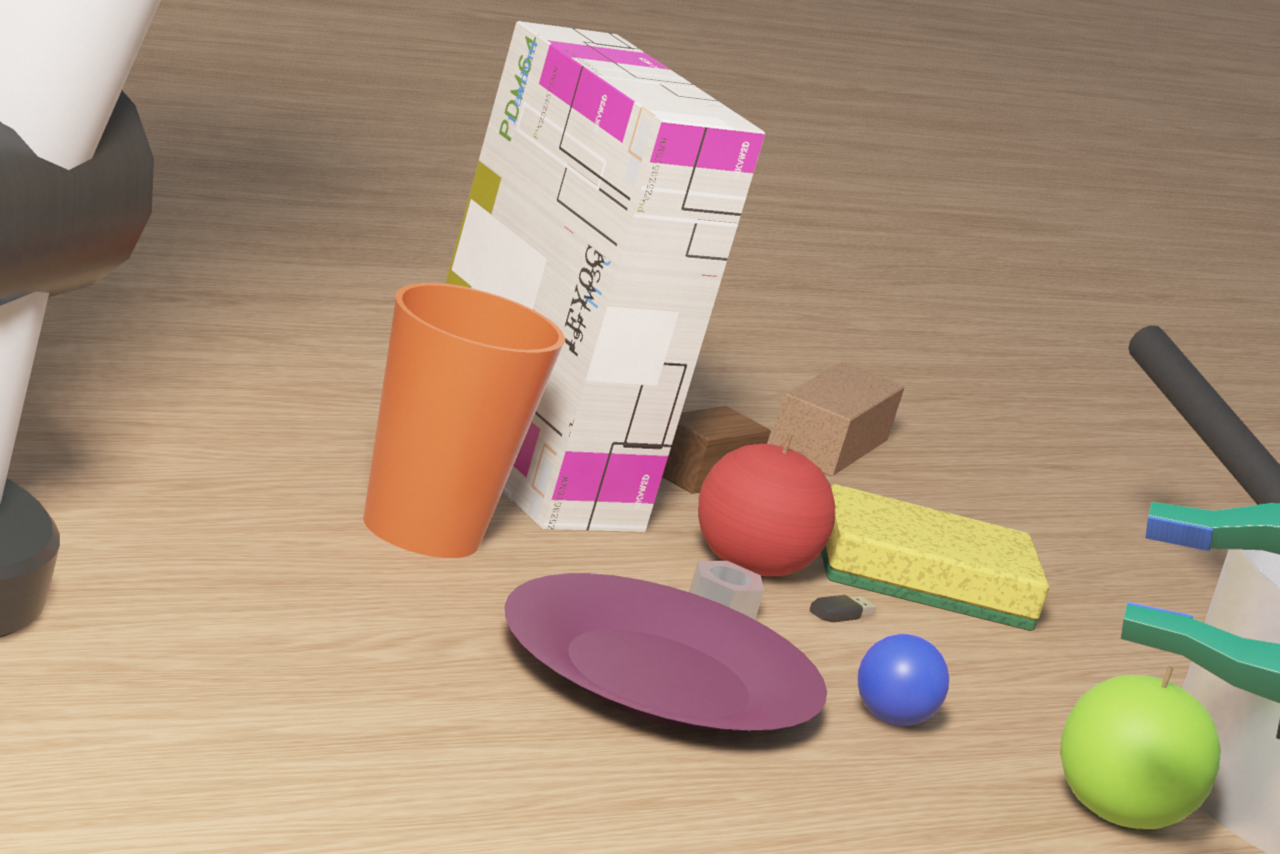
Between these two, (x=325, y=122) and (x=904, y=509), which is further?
(x=325, y=122)

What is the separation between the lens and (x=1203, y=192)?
280.4 centimetres

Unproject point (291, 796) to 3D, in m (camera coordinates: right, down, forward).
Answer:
(-0.138, 0.146, 1.318)

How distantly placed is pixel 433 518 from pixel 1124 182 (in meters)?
1.301

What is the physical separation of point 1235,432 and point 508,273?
0.380 meters

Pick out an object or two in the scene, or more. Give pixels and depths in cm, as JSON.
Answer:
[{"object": "sponge", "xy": [935, 559], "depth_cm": 170.3}, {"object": "plate", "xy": [665, 652], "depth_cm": 154.9}]

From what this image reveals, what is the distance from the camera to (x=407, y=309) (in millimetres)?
1559

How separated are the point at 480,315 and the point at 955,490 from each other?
0.390 m

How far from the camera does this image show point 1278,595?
5.000 feet

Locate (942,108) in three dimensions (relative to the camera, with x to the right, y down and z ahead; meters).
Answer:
(0.257, -0.270, 2.827)

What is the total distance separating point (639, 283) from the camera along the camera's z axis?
5.334 ft

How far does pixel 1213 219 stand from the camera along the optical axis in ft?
8.923

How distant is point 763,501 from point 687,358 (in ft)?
0.267

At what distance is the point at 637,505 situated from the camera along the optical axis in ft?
5.530

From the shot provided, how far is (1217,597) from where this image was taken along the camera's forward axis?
5.190 feet

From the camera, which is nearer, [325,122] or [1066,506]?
[1066,506]

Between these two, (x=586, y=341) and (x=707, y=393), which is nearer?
(x=586, y=341)

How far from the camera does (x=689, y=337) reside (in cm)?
165.6
